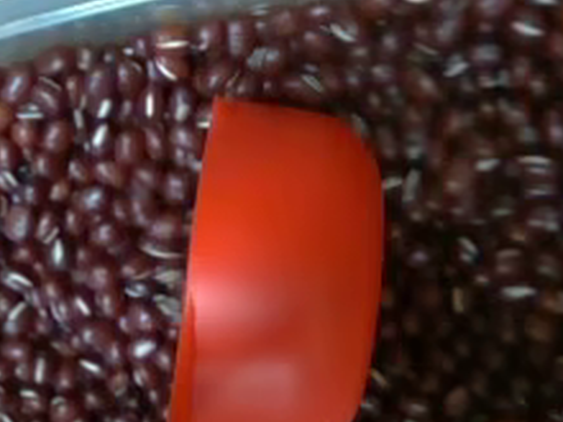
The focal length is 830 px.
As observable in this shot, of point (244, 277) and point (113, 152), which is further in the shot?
point (113, 152)

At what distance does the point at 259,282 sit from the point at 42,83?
0.212ft

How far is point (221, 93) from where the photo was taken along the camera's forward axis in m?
0.16

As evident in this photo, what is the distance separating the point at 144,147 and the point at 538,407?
0.09m

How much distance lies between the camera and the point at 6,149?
0.16 meters

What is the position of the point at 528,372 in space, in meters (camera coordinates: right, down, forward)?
(0.047, 0.031, 0.163)

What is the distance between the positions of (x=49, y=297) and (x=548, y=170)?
3.87 inches

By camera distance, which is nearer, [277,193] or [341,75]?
[277,193]

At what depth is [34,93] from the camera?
0.16 metres

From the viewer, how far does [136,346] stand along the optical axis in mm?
165

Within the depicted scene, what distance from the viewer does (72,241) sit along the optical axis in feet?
0.54

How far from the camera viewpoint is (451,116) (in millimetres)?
157

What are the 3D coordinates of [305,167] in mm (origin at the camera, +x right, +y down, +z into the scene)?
(3, -7, 133)

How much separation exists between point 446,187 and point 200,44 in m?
0.05

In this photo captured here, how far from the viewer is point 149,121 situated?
6.19 inches

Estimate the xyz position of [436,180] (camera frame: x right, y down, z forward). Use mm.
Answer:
(29, -5, 162)

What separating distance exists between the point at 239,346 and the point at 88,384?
0.06m

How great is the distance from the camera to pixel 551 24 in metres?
0.14

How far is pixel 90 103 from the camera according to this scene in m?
0.16

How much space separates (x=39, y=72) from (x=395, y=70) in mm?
66

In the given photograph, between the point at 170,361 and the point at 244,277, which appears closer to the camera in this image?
the point at 244,277
